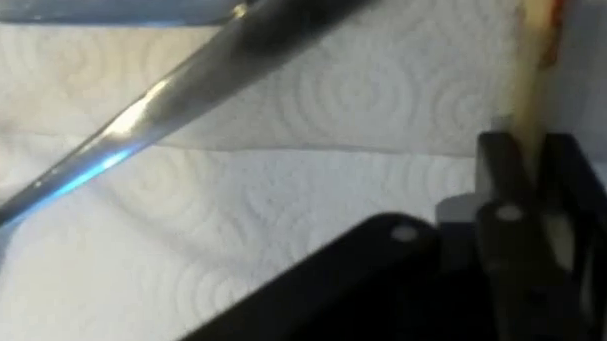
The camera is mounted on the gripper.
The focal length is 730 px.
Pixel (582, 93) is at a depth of 15.9 centimetres.
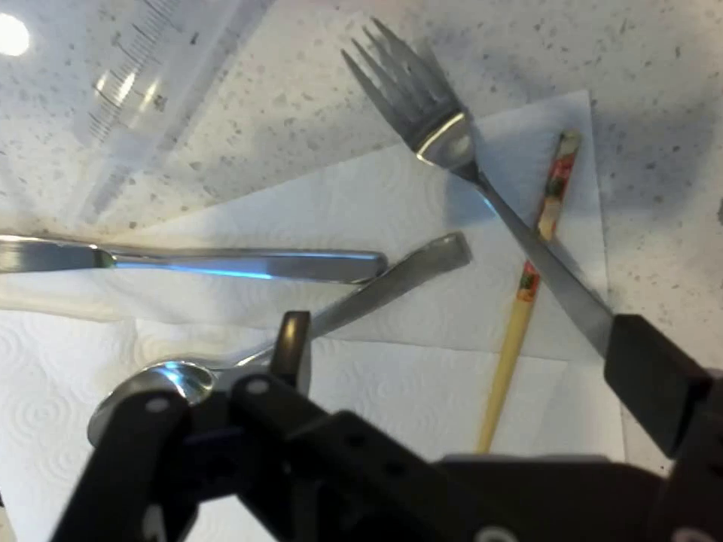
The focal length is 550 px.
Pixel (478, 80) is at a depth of 21.9 centimetres.
